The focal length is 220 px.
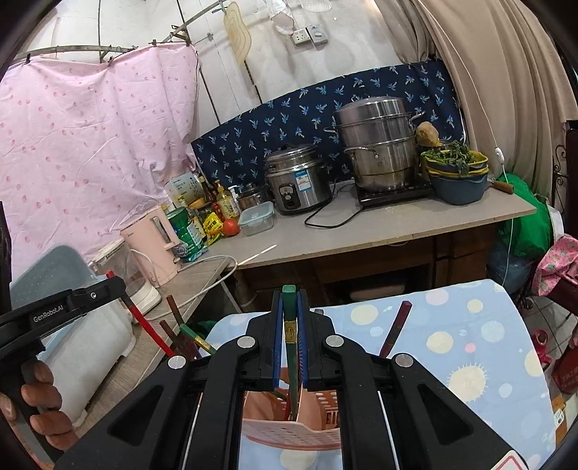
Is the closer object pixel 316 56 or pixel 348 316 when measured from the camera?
pixel 348 316

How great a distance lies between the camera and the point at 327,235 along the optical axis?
0.678 metres

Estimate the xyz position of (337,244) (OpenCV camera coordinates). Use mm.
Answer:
(129, 4, 612)

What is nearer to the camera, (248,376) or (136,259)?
(248,376)

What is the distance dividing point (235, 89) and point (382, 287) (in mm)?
1332

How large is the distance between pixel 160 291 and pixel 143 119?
0.821 m

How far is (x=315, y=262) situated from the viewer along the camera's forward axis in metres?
0.747

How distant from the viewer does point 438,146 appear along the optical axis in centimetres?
67.8

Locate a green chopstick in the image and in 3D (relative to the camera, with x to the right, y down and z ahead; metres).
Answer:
(290,333), at (0.000, 0.051, 0.120)

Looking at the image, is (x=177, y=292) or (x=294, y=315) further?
(x=177, y=292)

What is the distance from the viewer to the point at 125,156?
717mm

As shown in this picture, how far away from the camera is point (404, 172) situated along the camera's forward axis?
2.197 ft

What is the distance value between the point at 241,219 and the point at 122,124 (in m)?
0.752

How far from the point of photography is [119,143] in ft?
2.236

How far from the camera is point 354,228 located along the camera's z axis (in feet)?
2.155

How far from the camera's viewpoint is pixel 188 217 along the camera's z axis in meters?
0.827

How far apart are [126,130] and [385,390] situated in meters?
1.181

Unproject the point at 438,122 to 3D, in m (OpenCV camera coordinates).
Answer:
(0.666, -0.543, 0.738)
